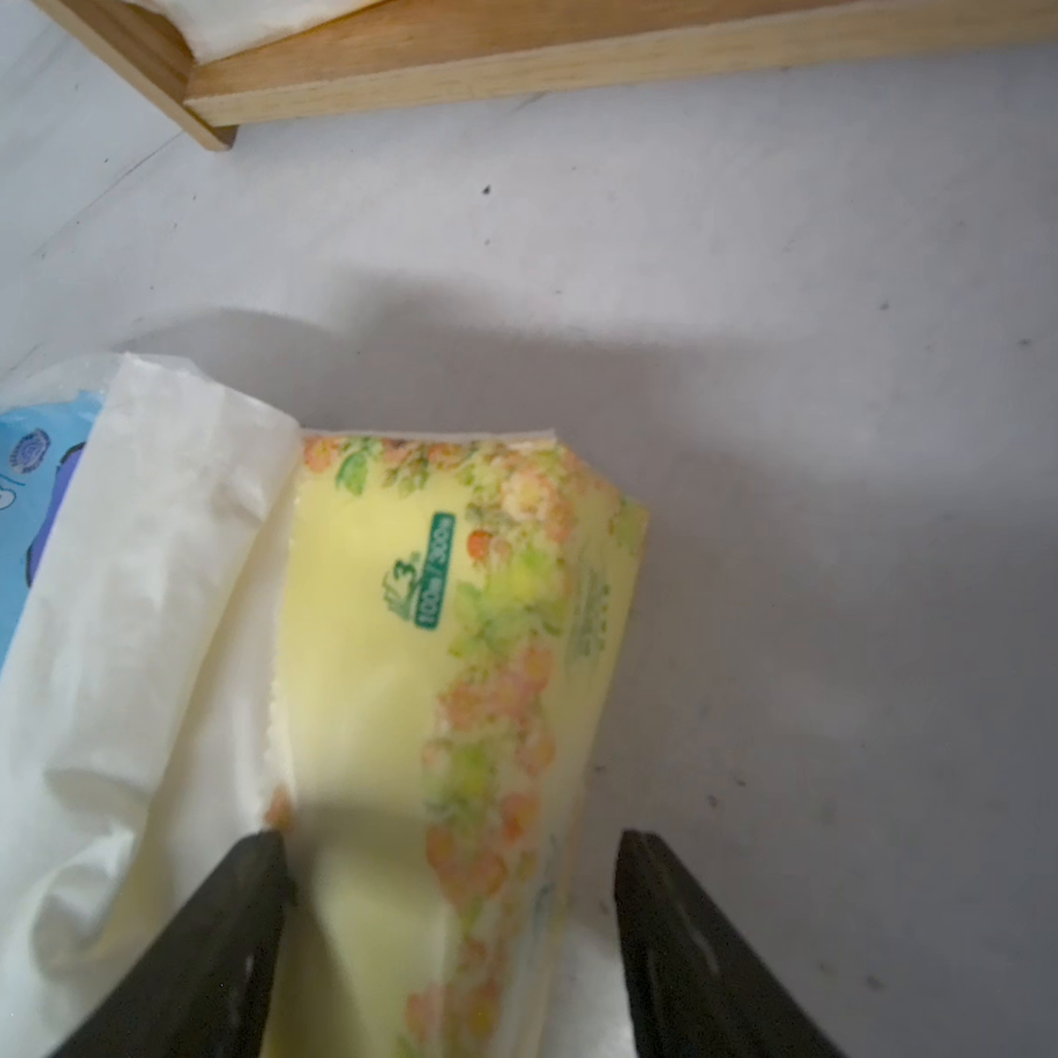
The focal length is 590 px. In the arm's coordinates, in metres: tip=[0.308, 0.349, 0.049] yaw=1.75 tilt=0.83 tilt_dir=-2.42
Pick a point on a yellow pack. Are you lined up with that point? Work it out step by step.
Yellow pack: pixel (404, 642)
Spot straight below the gripper: (456, 867)
Gap right in the image: about 0.003 m
Gap up in the image: about 0.032 m
Image right, in the arm's axes = (cos(yaw), sin(yaw)) = (cos(1.75), sin(1.75)) = (-0.178, 0.984)
Image up, in the arm's axes = (-sin(yaw), cos(yaw)) = (-0.984, -0.178)
Move = gap right * image right + gap up * image up = 0.003 * (-0.178, 0.984) + 0.032 * (-0.984, -0.178) = (-0.032, -0.003) m
New position = tip + move = (0.308, 0.349) + (-0.032, -0.003) = (0.276, 0.346) m
Distance to move = sqrt((-0.032)^2 + (-0.003)^2) = 0.032 m
Lined up (within 0.02 m)? 0.032 >= 0.02, so no
